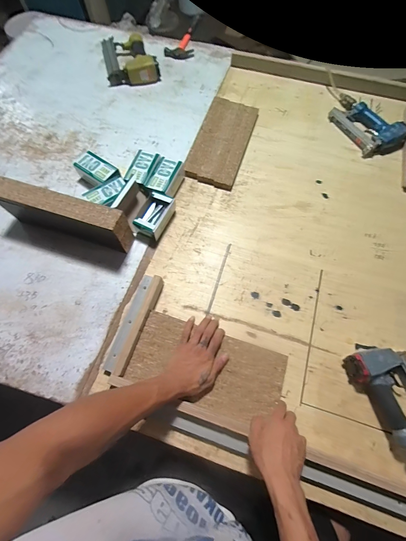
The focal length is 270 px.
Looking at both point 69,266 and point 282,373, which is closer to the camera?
point 282,373

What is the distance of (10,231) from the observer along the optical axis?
27.00 inches

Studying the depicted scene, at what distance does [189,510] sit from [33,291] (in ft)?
1.778

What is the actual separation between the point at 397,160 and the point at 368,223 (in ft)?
0.791

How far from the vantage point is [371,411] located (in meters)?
0.534

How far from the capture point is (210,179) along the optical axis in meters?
0.730

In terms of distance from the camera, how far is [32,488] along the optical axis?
224 millimetres

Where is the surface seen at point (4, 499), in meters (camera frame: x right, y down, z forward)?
(-0.151, 0.174, 0.202)

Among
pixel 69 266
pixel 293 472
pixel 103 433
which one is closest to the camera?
pixel 103 433

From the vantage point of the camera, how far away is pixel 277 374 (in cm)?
54.2

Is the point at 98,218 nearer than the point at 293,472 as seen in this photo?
No

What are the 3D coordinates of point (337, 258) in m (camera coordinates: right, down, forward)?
(0.333, -0.030, 0.656)

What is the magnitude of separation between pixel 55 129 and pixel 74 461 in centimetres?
87.9

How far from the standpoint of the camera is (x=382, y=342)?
0.588 metres

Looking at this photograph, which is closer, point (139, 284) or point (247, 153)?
point (139, 284)

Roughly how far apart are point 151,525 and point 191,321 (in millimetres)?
332

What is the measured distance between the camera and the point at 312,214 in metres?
0.701

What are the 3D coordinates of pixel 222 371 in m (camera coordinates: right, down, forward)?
(0.040, 0.209, 0.547)

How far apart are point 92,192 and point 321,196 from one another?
1.984 ft

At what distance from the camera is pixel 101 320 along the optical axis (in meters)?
0.604

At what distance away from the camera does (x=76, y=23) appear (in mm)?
1018

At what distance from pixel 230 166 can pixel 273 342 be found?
480mm

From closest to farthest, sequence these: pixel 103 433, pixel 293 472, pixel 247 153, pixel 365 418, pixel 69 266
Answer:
pixel 103 433
pixel 293 472
pixel 365 418
pixel 69 266
pixel 247 153
